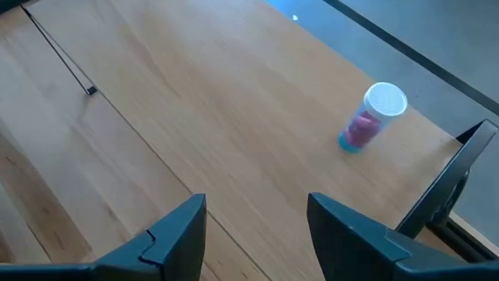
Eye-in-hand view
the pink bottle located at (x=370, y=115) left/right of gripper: Right.
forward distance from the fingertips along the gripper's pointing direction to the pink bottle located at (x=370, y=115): 0.096 m.
